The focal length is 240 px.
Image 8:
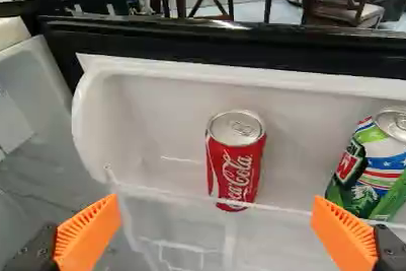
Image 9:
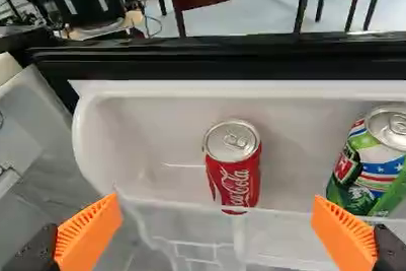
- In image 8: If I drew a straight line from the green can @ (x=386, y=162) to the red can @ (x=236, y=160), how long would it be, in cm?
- 11.9 cm.
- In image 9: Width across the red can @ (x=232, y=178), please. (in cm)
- 5.1 cm.
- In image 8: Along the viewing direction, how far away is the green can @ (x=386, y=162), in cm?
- 19.0 cm.
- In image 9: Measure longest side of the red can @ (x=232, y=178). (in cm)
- 9.2 cm.
